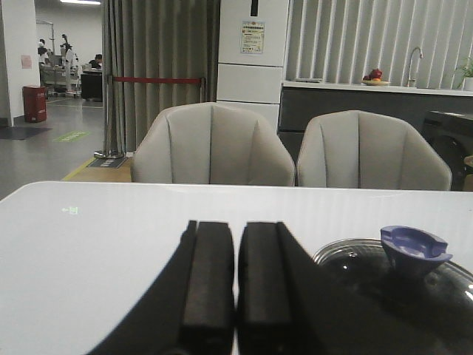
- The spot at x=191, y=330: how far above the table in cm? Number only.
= 23.5
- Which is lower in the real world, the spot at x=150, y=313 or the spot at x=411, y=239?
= spot at x=411, y=239
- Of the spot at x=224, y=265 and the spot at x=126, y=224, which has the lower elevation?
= spot at x=126, y=224
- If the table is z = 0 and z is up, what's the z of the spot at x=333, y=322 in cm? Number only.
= 24.1
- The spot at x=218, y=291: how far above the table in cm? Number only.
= 23.6
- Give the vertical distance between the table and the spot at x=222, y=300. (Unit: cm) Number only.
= 23.6
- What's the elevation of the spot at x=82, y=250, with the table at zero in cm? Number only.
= 0.0
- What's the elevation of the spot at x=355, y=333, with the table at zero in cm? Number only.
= 24.1
